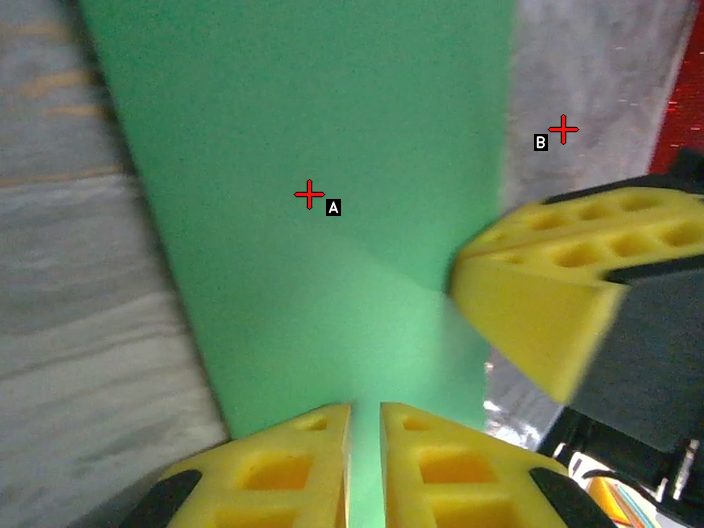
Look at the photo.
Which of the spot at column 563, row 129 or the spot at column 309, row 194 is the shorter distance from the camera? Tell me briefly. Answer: Looks like the spot at column 309, row 194.
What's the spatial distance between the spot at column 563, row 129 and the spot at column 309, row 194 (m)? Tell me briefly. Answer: Just about 0.121 meters.
